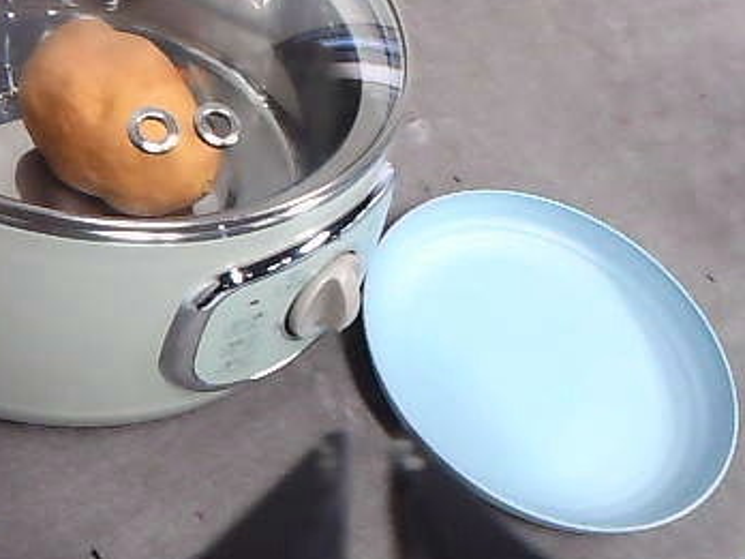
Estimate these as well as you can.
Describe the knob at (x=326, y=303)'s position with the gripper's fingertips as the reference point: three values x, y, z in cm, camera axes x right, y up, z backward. -1.6, 1.3, -23.8
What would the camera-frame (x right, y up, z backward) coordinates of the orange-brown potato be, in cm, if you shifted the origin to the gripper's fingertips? -10.7, 10.2, -24.5
